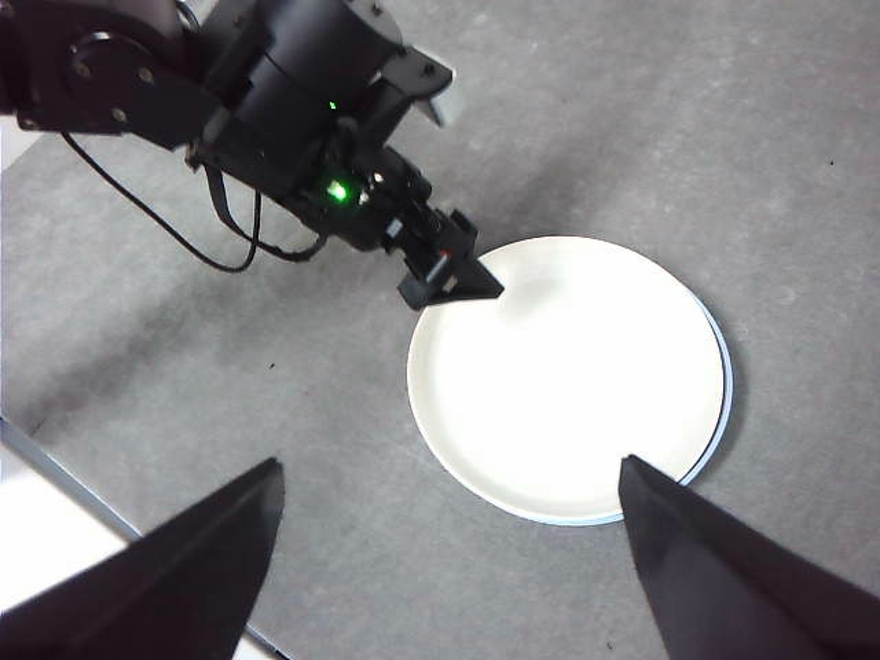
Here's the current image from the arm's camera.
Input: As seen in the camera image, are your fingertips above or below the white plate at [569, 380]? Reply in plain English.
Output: The fingertips appear below the white plate at [569, 380] in the camera image.
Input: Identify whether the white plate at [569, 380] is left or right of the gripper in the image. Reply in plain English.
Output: In the photo, the white plate at [569, 380] is found to the right of the gripper.
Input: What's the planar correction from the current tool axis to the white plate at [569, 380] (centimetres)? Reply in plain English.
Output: To line the gripper up with the white plate at [569, 380] in its own frame, it should move 8.3 centimetres to the right and 11.9 centimetres down.
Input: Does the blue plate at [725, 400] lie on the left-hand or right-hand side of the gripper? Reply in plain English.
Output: Relative to the gripper, the blue plate at [725, 400] is on the right.
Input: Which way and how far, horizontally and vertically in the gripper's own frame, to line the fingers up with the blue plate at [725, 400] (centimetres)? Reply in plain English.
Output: To line the gripper up with the blue plate at [725, 400] in its own frame, it should move 17.3 centimetres to the right and 11.3 centimetres down.
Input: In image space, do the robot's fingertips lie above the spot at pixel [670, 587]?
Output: Yes.
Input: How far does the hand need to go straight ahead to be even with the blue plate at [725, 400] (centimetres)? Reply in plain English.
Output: Ignoring sideways offset, the blue plate at [725, 400] is ahead of the fingertips along the gripper's axis by 24.6 centimetres.
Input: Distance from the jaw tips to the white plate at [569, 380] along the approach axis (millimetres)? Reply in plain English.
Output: The forward offset of the white plate at [569, 380] from the gripper's fingertips along the approach axis is 287 millimetres.
